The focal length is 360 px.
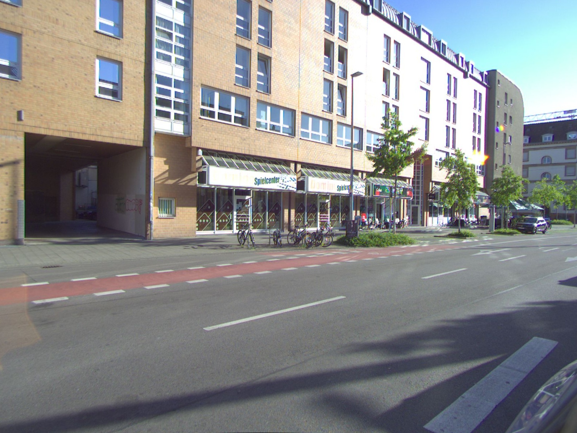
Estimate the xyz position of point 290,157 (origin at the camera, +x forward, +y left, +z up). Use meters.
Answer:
(23.52, -0.08, 3.69)

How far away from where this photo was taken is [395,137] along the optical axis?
2158cm

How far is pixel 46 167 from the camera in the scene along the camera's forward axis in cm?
2738

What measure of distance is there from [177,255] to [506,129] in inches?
2087

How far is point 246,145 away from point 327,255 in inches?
395

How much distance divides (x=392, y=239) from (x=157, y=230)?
1248cm

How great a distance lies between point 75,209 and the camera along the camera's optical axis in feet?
112

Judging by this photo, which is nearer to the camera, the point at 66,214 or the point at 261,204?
the point at 261,204

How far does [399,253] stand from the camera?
1459 cm

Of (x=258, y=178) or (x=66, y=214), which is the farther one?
(x=66, y=214)

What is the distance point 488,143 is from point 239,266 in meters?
48.1

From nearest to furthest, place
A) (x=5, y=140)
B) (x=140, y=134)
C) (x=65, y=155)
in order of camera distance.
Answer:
1. (x=5, y=140)
2. (x=140, y=134)
3. (x=65, y=155)

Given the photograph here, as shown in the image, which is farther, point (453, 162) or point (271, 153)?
point (453, 162)

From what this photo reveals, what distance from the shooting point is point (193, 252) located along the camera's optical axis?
13.4 m

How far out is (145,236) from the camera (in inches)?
670

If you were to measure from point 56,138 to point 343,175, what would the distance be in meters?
19.7

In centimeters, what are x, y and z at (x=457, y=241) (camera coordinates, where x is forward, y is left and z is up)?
(2220, -1005, -144)

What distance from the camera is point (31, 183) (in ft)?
87.8

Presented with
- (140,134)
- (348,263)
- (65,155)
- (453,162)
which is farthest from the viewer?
(453,162)

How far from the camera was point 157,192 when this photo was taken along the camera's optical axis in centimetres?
1791

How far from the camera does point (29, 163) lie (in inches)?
975

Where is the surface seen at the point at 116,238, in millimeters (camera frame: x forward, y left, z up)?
(16072, 7967, -984)

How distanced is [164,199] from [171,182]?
960 mm
